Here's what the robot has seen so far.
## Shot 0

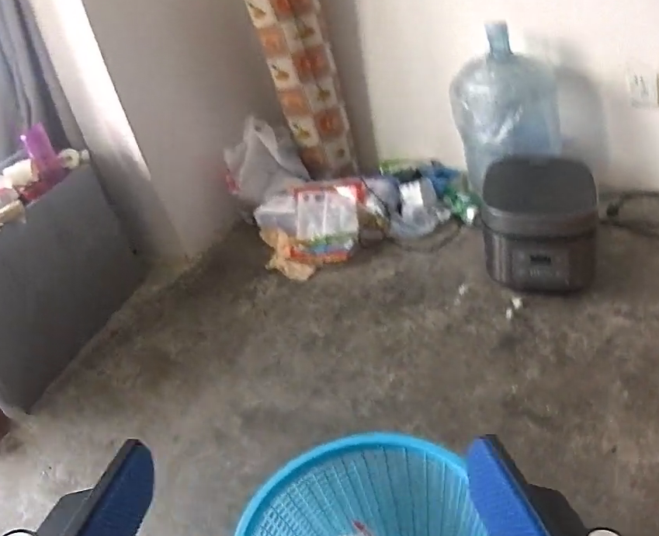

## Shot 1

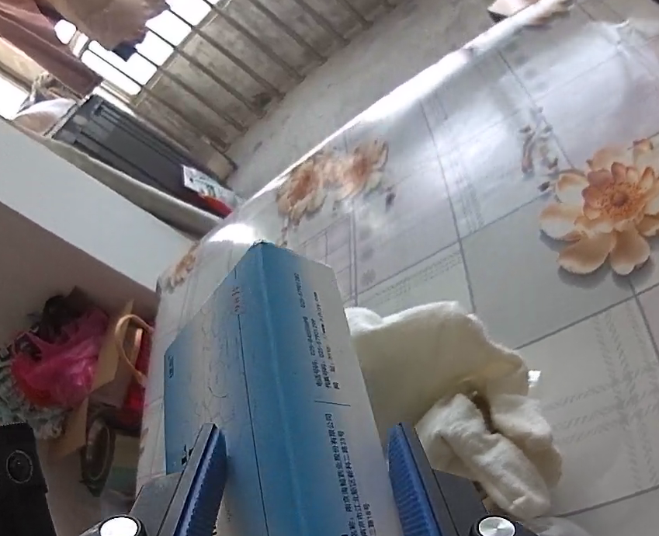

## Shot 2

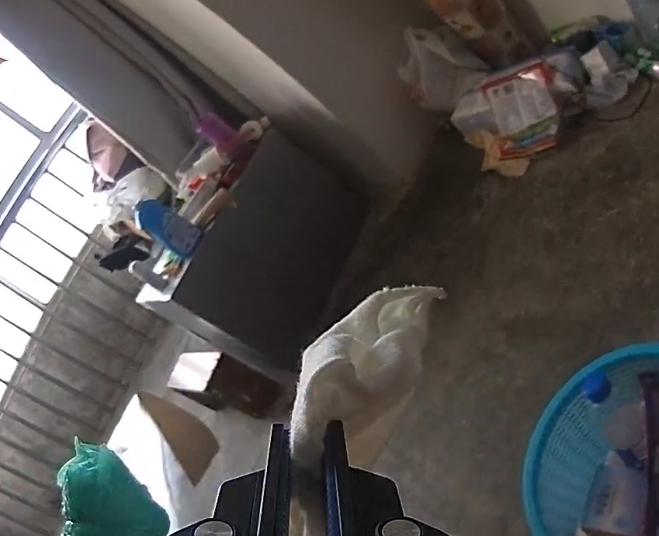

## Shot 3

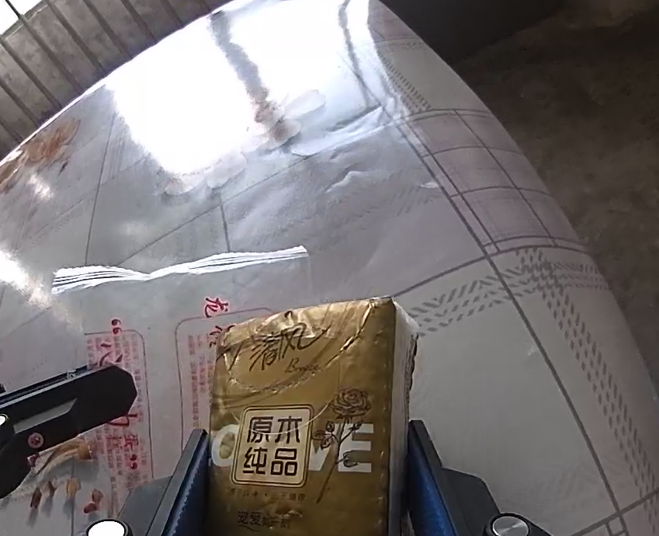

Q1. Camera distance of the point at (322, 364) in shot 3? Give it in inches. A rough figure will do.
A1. 4in

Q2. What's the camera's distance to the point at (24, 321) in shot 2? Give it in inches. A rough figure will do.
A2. 82in

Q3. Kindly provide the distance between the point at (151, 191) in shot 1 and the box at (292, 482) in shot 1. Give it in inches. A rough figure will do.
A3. 64in

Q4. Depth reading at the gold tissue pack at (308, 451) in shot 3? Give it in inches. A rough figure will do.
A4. 4in

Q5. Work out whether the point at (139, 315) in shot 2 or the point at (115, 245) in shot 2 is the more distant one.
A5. the point at (139, 315) in shot 2

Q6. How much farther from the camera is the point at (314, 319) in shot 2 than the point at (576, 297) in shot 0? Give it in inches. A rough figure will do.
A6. 18in

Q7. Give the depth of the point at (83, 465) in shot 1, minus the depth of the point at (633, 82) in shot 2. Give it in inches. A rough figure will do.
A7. 14in

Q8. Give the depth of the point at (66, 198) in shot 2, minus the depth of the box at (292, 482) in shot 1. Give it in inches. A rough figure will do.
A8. 82in

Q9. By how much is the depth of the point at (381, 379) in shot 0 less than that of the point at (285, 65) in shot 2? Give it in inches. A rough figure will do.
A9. 14in

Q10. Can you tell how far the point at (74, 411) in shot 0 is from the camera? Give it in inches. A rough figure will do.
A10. 38in

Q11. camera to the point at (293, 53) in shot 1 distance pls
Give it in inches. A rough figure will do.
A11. 90in

